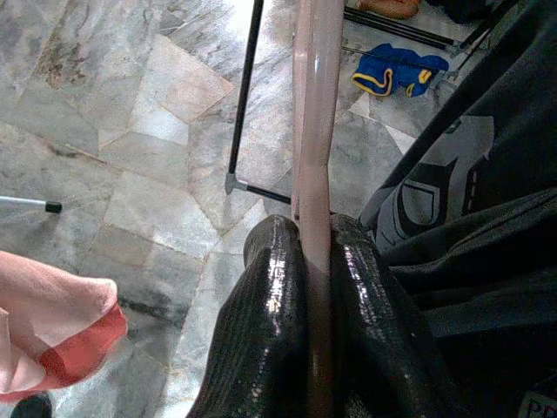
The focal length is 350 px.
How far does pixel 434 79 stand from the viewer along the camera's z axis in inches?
44.57

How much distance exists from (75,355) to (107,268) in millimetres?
389

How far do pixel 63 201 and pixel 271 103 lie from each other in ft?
2.014

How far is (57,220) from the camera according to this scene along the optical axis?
830 mm

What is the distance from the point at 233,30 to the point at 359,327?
1262 millimetres

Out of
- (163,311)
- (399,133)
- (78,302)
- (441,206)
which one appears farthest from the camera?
(399,133)

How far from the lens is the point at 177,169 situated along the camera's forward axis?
918 mm

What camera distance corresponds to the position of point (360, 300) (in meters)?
0.062

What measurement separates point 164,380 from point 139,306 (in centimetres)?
16.3

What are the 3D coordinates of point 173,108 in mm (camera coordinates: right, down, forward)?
(-297, -278, 997)

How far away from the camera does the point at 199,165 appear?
36.57 inches

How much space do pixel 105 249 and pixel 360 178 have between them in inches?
26.32

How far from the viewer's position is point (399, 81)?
3.653 ft

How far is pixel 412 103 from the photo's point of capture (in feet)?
3.647

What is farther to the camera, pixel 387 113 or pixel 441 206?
pixel 387 113

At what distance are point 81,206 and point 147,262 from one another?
0.722ft

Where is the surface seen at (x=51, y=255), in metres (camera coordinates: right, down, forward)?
(-0.513, 0.111, 0.795)

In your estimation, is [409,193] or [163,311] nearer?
[409,193]

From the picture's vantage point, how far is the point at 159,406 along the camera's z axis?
0.697 m

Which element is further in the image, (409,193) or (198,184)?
(198,184)

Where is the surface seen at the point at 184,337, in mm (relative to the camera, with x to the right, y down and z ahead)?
(-200, 280, 753)

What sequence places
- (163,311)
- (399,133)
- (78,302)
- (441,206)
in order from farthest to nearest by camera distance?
(399,133)
(163,311)
(78,302)
(441,206)

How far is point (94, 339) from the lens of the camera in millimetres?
441
